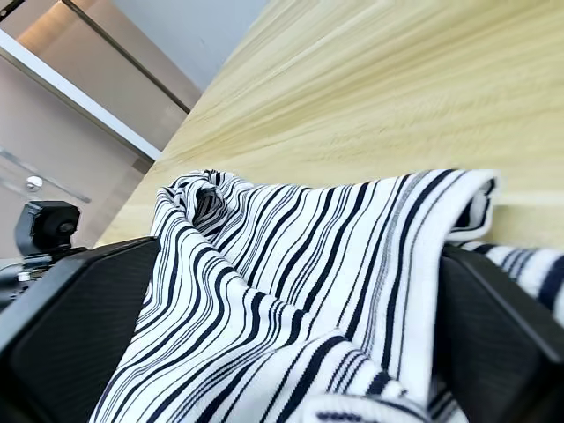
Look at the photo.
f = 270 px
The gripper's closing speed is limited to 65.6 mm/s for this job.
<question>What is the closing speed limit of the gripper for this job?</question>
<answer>65.6 mm/s</answer>
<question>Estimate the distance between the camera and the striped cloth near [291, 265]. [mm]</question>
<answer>130</answer>
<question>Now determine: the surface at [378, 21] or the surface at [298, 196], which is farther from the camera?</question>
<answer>surface at [378, 21]</answer>
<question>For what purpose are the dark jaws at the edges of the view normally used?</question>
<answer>Gripping and holding objects</answer>
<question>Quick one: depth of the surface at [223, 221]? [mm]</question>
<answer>222</answer>
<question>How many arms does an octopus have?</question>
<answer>Eight arms</answer>
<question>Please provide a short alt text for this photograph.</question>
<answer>A rumpled striped cloth lies on a pale tabletop between two dark gripper fingers.</answer>
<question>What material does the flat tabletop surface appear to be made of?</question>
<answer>Wood or wood-effect laminate</answer>
